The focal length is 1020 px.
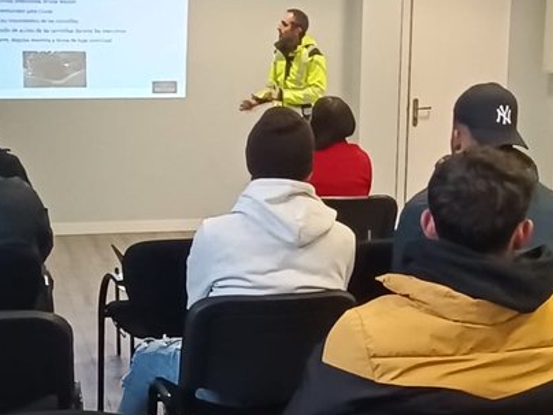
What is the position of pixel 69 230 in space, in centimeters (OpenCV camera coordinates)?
(-167, 19, 809)

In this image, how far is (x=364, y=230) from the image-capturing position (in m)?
4.22

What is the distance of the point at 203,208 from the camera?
27.7 feet

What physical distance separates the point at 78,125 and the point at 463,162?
21.2 ft

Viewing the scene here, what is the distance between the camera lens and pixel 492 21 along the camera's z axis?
29.2 feet

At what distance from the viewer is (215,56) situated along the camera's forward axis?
8341mm

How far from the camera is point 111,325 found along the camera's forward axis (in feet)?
17.5

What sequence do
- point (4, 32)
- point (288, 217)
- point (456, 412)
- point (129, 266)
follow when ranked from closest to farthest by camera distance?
1. point (456, 412)
2. point (288, 217)
3. point (129, 266)
4. point (4, 32)

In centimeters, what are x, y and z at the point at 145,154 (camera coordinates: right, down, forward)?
(-107, -43, 826)

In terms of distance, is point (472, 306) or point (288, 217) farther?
point (288, 217)

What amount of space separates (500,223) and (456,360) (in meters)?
0.27

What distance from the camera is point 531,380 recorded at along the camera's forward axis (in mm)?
1825

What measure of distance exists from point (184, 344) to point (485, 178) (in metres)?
1.07

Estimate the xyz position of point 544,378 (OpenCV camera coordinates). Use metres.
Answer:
(0.48, 0.31, 1.84)

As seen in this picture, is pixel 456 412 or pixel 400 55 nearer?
pixel 456 412

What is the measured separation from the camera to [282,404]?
9.01 feet

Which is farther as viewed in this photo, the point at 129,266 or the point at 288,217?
the point at 129,266

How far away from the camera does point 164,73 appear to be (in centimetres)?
823

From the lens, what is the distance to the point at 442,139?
895 centimetres

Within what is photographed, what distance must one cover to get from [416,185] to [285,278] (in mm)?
6341

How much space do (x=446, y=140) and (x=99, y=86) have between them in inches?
118

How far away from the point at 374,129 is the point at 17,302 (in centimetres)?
560

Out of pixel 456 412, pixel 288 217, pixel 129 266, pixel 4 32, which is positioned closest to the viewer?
pixel 456 412
